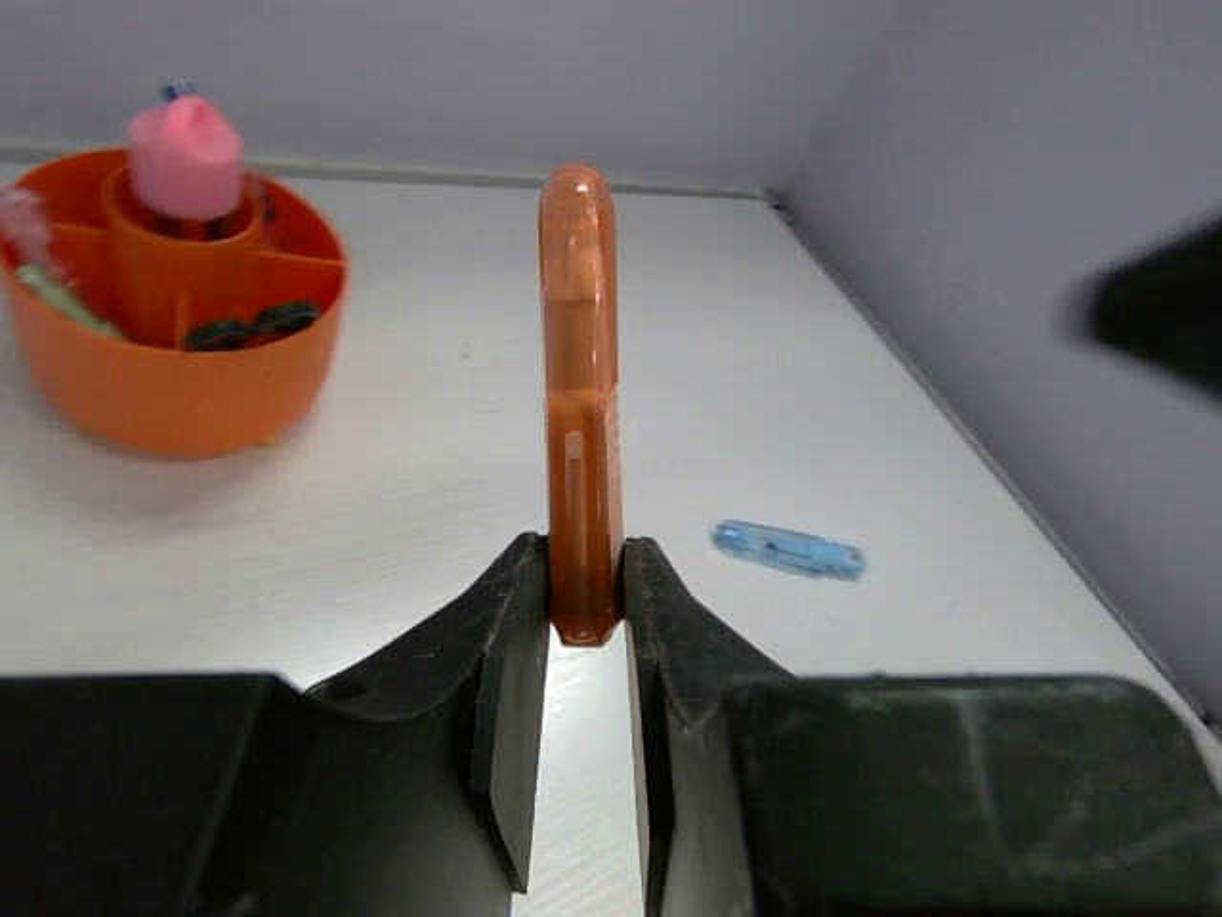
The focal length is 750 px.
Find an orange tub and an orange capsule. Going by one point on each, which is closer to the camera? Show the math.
Orange tub: pixel (138, 392), depth ≈ 33.0 cm
Orange capsule: pixel (575, 201), depth ≈ 12.5 cm
Depths: 12.5 < 33.0
Closer: orange capsule
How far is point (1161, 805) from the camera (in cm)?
3.2
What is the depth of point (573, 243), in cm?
12.5
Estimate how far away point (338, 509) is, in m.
0.406
